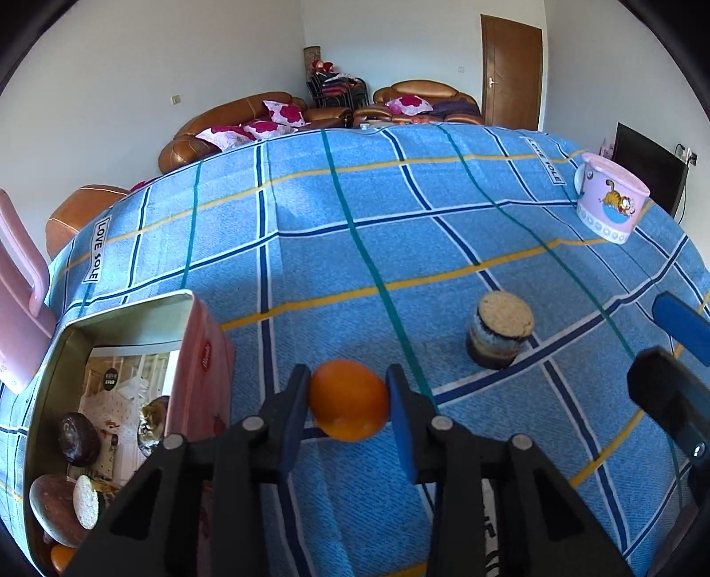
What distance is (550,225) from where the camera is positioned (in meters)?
0.213

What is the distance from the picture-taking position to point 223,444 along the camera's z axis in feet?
0.213

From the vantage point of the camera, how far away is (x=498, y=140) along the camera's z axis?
27.8 cm

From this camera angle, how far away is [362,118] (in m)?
2.601

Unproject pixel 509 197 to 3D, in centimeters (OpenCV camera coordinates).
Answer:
(18.4, -12.0, 25.0)

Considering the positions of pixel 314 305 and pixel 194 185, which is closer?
pixel 314 305

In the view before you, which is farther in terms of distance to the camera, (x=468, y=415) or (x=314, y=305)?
(x=314, y=305)

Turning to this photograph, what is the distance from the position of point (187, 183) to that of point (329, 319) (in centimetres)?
24.9

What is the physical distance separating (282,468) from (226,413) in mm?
68

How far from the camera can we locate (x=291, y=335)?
0.155 m

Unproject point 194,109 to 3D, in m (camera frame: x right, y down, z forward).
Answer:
(-1.463, -1.852, 1.788)

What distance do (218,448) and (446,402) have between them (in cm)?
10.5

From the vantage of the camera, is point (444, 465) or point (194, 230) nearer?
point (444, 465)

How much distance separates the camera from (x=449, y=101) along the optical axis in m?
2.426

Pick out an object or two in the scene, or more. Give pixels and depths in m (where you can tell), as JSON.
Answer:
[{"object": "blue checked cloth", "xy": [355, 266], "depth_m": 0.191}, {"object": "orange", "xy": [351, 409], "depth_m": 0.099}, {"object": "open pink tin box", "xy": [200, 364], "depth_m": 0.107}, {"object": "pink cartoon-cat bucket", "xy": [610, 200]}, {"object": "cork lid", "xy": [502, 333], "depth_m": 0.113}]

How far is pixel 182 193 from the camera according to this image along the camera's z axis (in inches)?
9.93

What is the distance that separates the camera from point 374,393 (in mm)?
104

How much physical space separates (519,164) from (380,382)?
34.6cm
